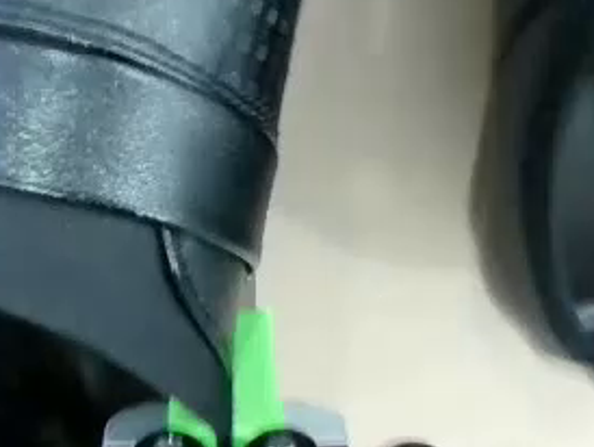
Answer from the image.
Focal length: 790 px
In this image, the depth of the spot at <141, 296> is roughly 10.5 centimetres.
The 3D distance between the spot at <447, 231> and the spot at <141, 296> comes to 19.2 centimetres.
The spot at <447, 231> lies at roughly 28.2 centimetres from the camera.
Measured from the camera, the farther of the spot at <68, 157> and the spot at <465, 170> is the spot at <465, 170>.
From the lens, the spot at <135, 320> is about 10.6 centimetres away.
